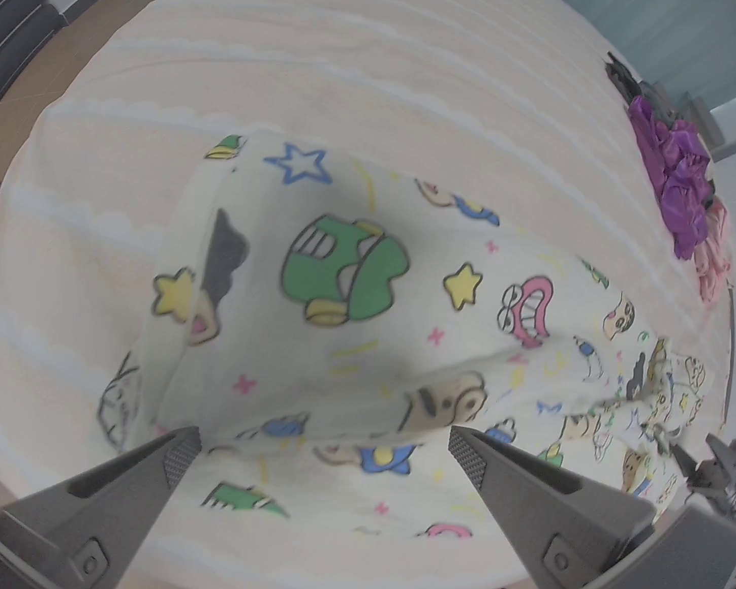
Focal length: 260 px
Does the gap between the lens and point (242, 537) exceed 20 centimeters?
Nope.
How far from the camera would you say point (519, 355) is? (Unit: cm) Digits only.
13.3
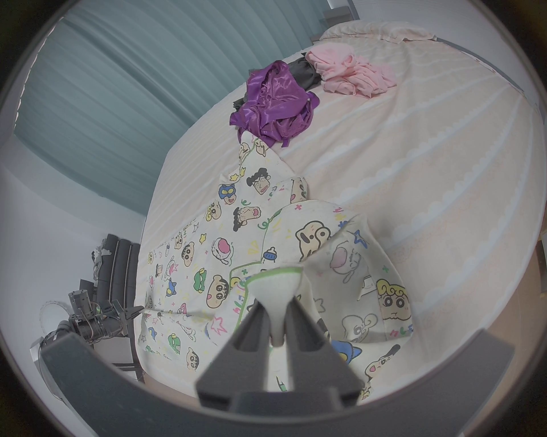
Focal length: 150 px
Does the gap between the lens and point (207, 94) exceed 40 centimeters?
Yep.
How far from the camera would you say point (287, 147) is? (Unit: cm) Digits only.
28.0
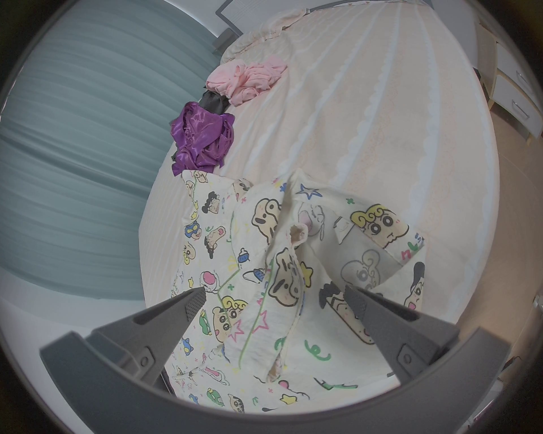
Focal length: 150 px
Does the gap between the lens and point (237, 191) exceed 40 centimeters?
Nope.
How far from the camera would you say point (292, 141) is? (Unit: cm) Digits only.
19.5
